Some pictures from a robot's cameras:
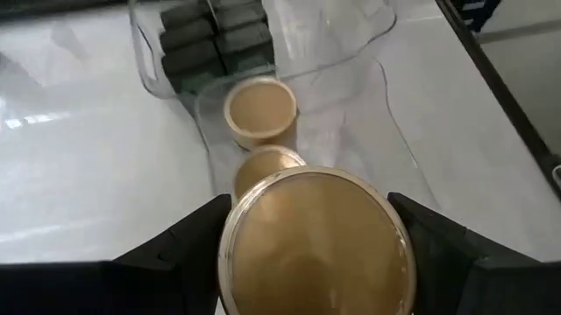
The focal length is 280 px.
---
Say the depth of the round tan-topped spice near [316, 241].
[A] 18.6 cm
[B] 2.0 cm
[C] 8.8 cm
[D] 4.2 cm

[C] 8.8 cm

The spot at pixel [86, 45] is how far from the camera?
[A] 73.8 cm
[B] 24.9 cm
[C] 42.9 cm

[C] 42.9 cm

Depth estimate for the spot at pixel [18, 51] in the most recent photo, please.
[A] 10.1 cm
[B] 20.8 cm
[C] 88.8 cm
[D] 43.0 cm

[D] 43.0 cm

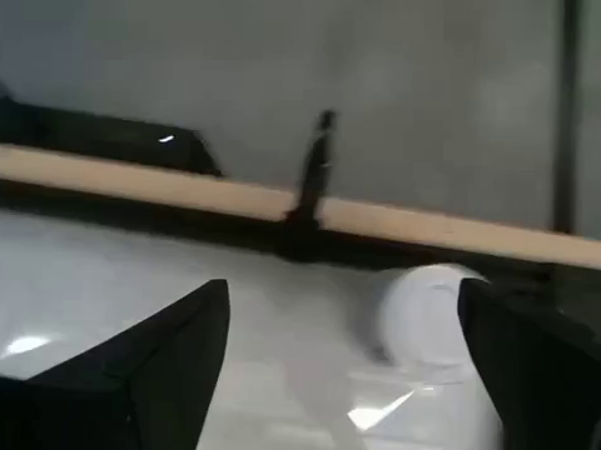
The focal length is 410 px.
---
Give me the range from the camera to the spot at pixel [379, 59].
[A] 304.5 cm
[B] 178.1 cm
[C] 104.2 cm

[C] 104.2 cm

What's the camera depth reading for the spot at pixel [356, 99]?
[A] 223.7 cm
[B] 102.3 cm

[B] 102.3 cm

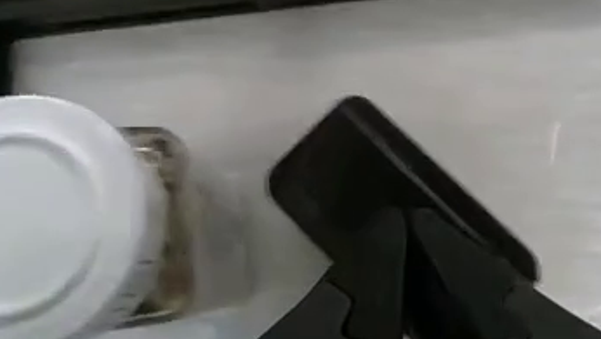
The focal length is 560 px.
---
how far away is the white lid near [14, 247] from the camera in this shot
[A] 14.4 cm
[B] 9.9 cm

[B] 9.9 cm

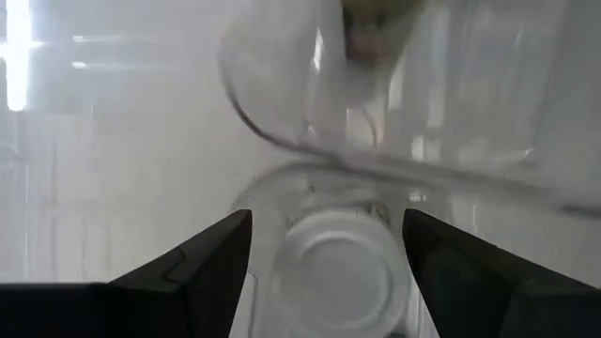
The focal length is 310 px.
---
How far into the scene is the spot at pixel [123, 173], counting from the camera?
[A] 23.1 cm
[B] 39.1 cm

[A] 23.1 cm

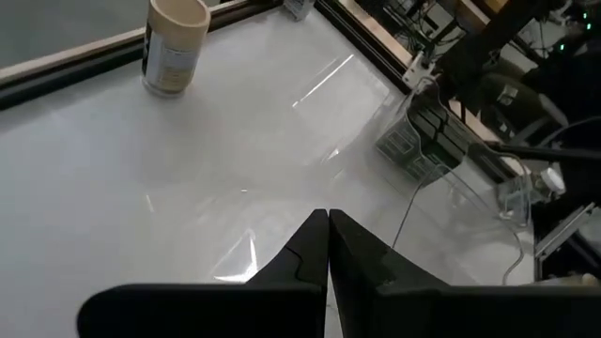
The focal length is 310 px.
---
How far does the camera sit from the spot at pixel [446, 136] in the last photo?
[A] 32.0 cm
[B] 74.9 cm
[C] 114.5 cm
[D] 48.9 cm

[D] 48.9 cm

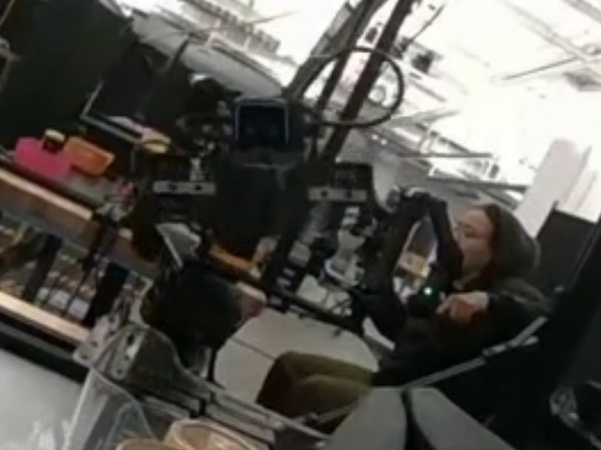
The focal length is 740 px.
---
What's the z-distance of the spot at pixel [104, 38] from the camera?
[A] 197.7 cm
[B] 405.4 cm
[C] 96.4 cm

[B] 405.4 cm

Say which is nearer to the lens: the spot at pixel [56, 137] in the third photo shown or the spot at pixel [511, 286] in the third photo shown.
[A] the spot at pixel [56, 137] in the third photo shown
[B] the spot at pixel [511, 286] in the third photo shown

[B] the spot at pixel [511, 286] in the third photo shown

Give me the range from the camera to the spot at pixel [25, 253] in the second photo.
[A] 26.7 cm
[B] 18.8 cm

[A] 26.7 cm

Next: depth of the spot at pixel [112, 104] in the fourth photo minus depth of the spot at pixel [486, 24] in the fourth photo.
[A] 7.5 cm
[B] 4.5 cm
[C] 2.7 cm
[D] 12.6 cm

[B] 4.5 cm

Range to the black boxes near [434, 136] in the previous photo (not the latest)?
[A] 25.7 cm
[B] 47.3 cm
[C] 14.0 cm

[B] 47.3 cm

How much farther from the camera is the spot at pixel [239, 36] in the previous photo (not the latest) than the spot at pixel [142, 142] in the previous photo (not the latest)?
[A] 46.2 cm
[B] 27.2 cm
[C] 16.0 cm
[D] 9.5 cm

[C] 16.0 cm

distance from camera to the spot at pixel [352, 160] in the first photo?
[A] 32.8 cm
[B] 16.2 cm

[A] 32.8 cm

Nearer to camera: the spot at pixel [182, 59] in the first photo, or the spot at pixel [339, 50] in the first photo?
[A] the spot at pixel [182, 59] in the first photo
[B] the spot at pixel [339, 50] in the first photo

[A] the spot at pixel [182, 59] in the first photo

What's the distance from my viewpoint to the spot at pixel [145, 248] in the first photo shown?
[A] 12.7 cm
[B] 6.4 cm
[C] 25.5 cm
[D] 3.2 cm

[B] 6.4 cm

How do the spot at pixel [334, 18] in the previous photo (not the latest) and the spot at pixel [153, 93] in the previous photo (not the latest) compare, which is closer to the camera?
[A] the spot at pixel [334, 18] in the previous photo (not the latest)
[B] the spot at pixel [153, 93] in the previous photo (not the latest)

[B] the spot at pixel [153, 93] in the previous photo (not the latest)

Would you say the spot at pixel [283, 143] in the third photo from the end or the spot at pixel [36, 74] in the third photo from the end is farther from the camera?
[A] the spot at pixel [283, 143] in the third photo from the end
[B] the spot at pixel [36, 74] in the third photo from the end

[B] the spot at pixel [36, 74] in the third photo from the end

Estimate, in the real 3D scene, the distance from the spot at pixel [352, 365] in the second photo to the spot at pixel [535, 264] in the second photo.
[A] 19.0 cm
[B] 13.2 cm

[B] 13.2 cm

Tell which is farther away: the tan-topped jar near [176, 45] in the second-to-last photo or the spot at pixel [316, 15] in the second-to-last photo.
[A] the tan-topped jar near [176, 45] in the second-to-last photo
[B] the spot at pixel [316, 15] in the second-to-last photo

[B] the spot at pixel [316, 15] in the second-to-last photo

